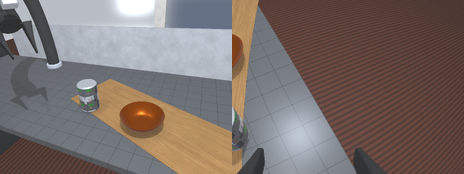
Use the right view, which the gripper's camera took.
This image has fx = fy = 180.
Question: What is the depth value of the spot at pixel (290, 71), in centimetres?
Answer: Approximately 44.6 centimetres

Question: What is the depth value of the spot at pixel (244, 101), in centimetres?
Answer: Approximately 37.4 centimetres

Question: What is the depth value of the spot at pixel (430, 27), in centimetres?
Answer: Approximately 210.3 centimetres

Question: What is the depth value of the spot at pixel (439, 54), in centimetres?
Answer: Approximately 184.6 centimetres

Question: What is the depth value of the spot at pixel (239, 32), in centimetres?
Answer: Approximately 47.7 centimetres

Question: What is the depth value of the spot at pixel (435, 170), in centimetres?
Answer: Approximately 116.2 centimetres

